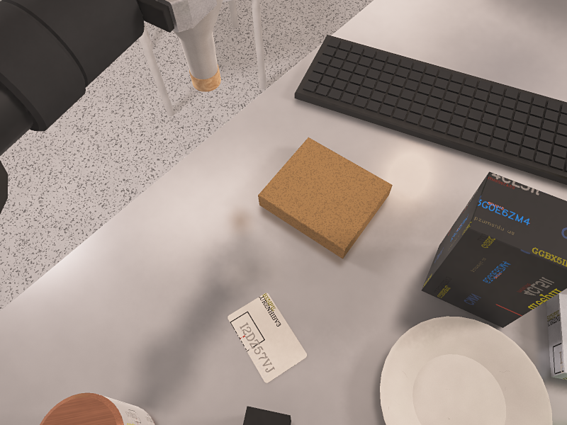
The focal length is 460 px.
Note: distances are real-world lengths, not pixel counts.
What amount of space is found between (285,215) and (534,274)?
0.276 meters

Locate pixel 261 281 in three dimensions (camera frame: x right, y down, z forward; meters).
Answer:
(-0.026, 0.082, 0.545)

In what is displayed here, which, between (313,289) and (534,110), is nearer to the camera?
(313,289)

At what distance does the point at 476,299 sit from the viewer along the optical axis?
19.17 inches

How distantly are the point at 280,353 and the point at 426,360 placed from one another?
0.514 ft

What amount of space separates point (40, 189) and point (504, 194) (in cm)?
164.0

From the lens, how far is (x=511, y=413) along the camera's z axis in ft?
1.530

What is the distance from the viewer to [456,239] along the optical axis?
0.432 m

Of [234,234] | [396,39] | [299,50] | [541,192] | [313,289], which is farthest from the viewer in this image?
[299,50]

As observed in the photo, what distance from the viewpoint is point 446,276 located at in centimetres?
47.7

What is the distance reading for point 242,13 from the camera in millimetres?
2059

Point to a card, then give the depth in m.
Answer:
(266, 337), 0.513 m

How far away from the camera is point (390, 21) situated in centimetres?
74.5

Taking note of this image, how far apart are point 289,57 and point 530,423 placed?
171.6cm

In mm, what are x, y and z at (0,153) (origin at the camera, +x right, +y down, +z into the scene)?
(-172, -36, 280)

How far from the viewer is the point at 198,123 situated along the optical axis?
1.772 m

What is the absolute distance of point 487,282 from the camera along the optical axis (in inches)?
17.56

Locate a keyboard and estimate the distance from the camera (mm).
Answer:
[440,106], 643 mm

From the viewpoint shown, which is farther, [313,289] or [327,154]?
[327,154]

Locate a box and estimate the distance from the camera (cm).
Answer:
[324,196], 56.5 cm
